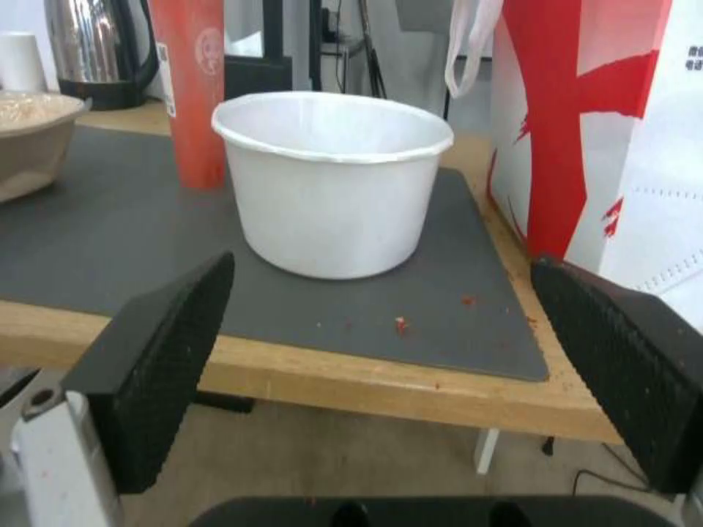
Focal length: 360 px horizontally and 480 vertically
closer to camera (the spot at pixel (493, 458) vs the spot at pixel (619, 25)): the spot at pixel (619, 25)
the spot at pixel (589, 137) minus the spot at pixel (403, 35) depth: -273.1 cm
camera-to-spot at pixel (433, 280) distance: 33.5 cm
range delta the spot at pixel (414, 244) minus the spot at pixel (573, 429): 12.2 cm
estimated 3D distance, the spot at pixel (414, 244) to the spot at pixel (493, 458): 108.0 cm
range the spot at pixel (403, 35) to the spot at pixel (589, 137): 307.0 cm
